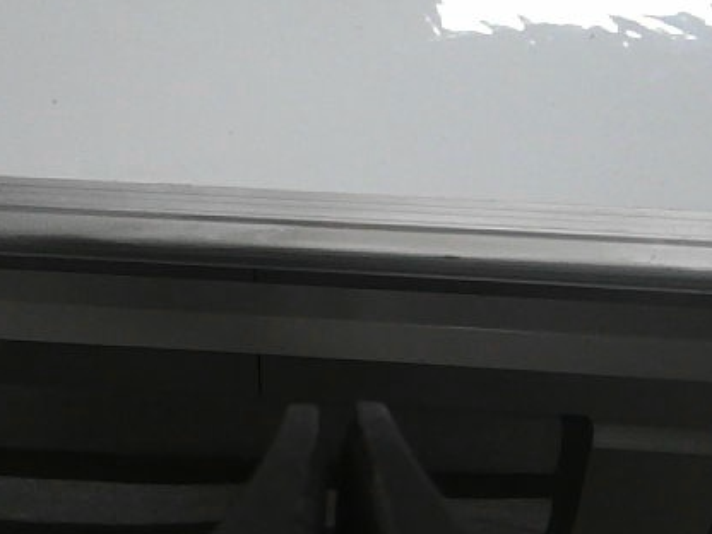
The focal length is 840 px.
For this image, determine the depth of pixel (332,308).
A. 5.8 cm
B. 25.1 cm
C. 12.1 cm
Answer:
B.
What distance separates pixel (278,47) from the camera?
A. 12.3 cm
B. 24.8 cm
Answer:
B.
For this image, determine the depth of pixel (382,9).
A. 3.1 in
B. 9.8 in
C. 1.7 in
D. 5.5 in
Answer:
B.
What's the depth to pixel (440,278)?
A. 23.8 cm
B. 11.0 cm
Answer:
A.
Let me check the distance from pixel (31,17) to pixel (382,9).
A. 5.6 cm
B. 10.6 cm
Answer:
B.
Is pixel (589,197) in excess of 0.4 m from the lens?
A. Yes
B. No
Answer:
B.
